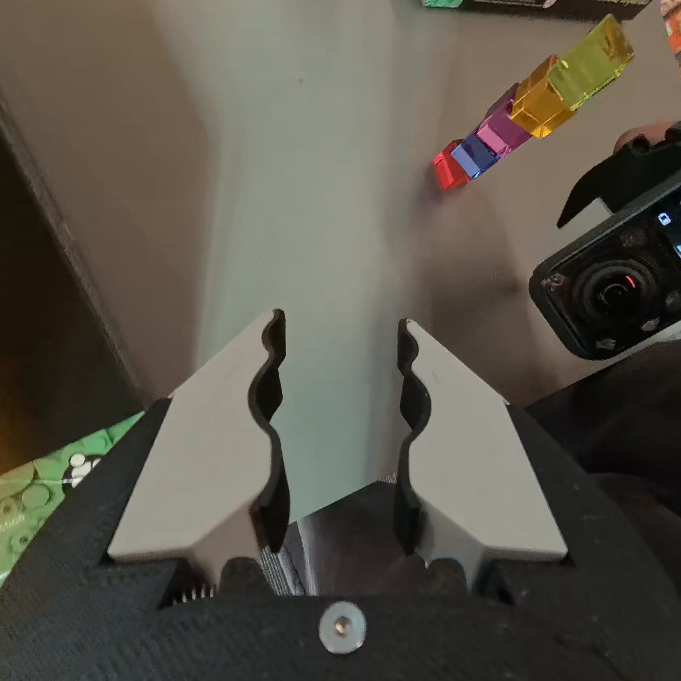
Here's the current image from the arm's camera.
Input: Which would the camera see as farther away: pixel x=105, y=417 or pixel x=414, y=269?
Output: I'd go with pixel x=414, y=269.
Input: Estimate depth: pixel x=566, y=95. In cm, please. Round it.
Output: I'd estimate 21 cm.
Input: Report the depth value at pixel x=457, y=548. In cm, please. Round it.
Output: 6 cm or so.
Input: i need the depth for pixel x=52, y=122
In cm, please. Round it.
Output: 21 cm from the camera.
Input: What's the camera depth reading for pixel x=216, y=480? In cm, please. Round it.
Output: Somewhere near 7 cm.
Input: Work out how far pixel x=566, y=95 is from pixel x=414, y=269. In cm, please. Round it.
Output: Close to 12 cm.
